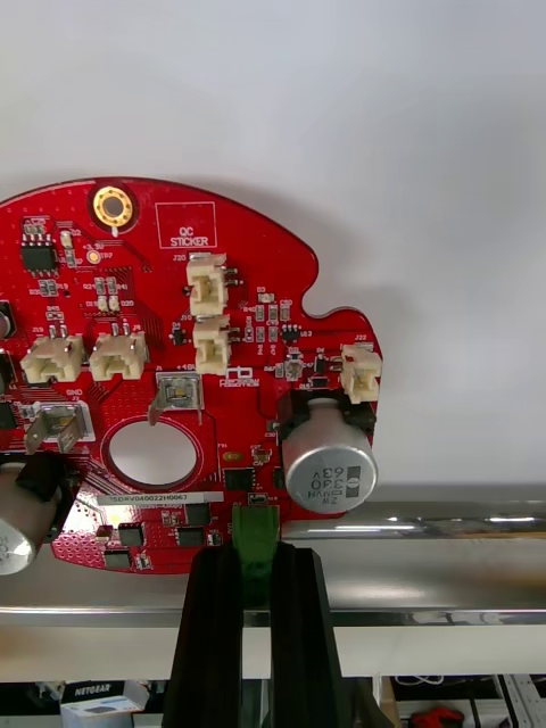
**Question:** Which one is closer up, the surface at (468, 511) or the circuit board near (171, 341)?
A. the surface at (468, 511)
B. the circuit board near (171, 341)
**Answer:** B.

**Question:** Is the surface at (79, 257) or the surface at (493, 664) the nearer one?
A. the surface at (493, 664)
B. the surface at (79, 257)
**Answer:** B.

**Question:** Looking at this photo, what's the depth of the surface at (396, 373)?
A. 29 centimeters
B. 18 centimeters
C. 12 centimeters
**Answer:** C.

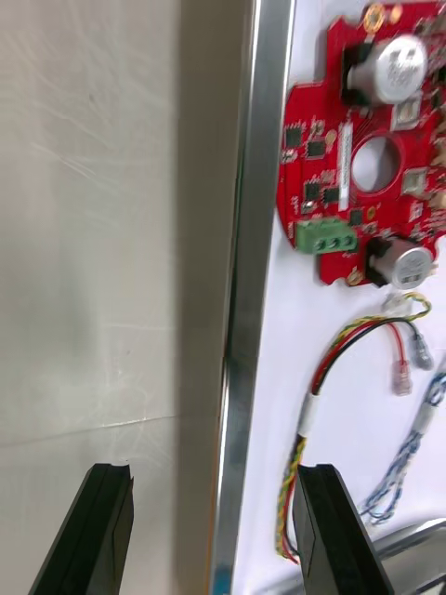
**Question:** Which one is closer up, the surface at (93, 410) or the surface at (374, 475)?
A. the surface at (374, 475)
B. the surface at (93, 410)
**Answer:** B.

**Question:** Is the round red circuit board near (324, 158) or the surface at (42, 185) the nearer one?
A. the surface at (42, 185)
B. the round red circuit board near (324, 158)
**Answer:** A.

**Question:** Looking at this photo, what's the depth of the surface at (384, 460)?
A. 21 centimeters
B. 44 centimeters
C. 30 centimeters
D. 14 centimeters
**Answer:** A.

